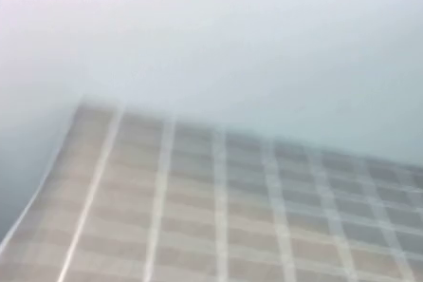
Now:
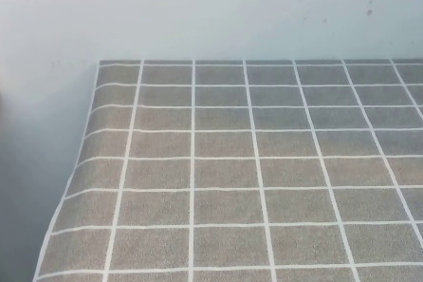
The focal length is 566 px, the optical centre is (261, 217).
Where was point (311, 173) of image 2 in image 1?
[270, 246]
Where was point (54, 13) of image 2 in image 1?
[46, 45]
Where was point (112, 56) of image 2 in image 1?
[94, 97]
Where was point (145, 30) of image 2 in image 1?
[132, 80]
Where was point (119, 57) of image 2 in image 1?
[100, 99]
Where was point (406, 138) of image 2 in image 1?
[363, 230]
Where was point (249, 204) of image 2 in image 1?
[207, 264]
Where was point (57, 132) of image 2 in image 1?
[19, 158]
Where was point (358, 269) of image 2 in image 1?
out of view
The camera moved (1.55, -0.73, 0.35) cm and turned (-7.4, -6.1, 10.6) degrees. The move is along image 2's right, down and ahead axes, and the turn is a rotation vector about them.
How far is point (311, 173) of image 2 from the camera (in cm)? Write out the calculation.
In image 1: (270, 246)
Lens distortion: small
Without the rotation = (270, 246) rotated by (7.4, 6.1, -10.6) degrees = (329, 165)
Parallax in x = 329 - 311 = 18 px
Pixels from centre = 329 - 261 = 68 px
Depth = (focal length × move right - pixels from centre × move ahead) / parallax = (566 × 1.55 - 68 × 0.35) / 18 = (877.3 - 23.8) / 18 = 853.5 / 18 = 47.4 cm
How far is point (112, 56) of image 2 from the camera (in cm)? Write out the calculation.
In image 1: (94, 97)
Lens distortion: small
Without the rotation = (94, 97) rotated by (7.4, 6.1, -10.6) degrees = (127, 51)
Parallax in x = 127 - 112 = 15 px
Pixels from centre = 127 - 261 = -134 px
Depth = (focal length × move right - pixels from centre × move ahead) / parallax = (566 × 1.55 - (-134) × 0.35) / 15 = (877.3 - (-46.9)) / 15 = 924.2 / 15 = 61.6 cm
